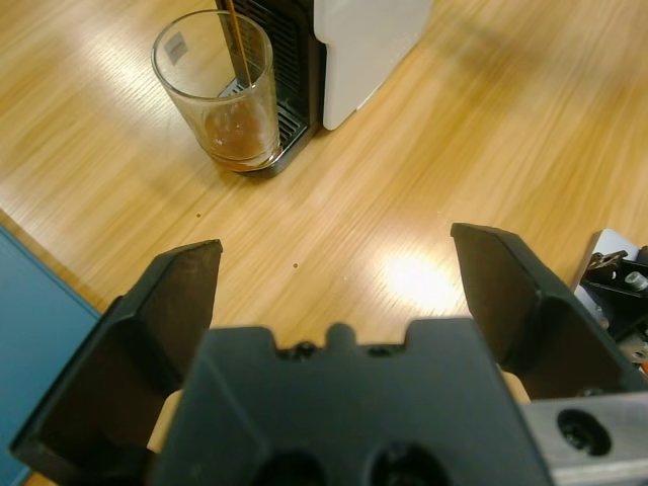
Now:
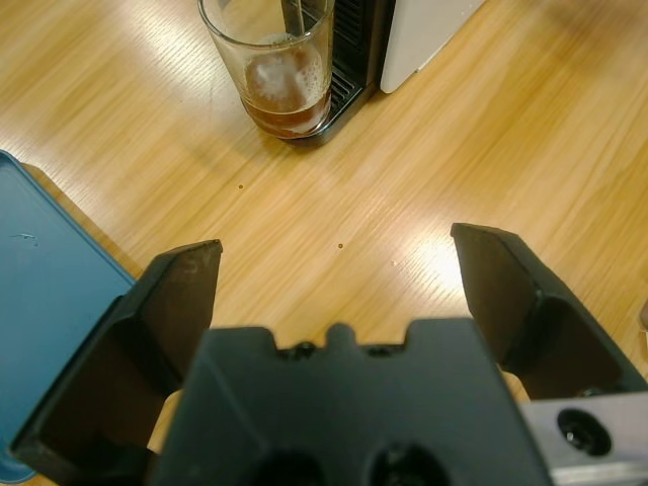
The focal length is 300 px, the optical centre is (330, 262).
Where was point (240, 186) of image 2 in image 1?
[198, 215]
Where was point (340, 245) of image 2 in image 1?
[295, 265]
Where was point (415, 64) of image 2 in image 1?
[354, 104]
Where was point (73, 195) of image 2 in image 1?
[32, 230]
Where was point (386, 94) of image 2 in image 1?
[329, 131]
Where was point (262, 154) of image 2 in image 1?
[219, 185]
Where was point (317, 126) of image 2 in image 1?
[269, 159]
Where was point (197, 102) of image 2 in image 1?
[155, 139]
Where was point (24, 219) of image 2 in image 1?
out of view
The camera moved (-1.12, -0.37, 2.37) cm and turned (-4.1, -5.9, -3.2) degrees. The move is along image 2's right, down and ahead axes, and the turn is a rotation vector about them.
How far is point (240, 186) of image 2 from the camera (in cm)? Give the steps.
Match in image 1: (198, 215)
Lens distortion: small
Corrected for the turn = (198, 215) rotated by (4.1, 5.9, 3.2) degrees = (235, 189)
Shift in x = 235 - 240 = -5 px, too small to triangulate
Depth ≈ 25.0 cm
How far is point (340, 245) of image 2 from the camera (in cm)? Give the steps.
Match in image 1: (295, 265)
Lens distortion: small
Corrected for the turn = (295, 265) rotated by (4.1, 5.9, 3.2) degrees = (326, 242)
Shift in x = 326 - 340 = -14 px
Pixels from centre = 326 - 330 = -4 px
Depth = (focal length × move right - pixels from centre × move ahead) / shift = (300 × (-1.12) - (-4) × 2.37) / (-14) = (-336 - (-9.48)) / (-14) = -326.52 / (-14) = 23.3 cm
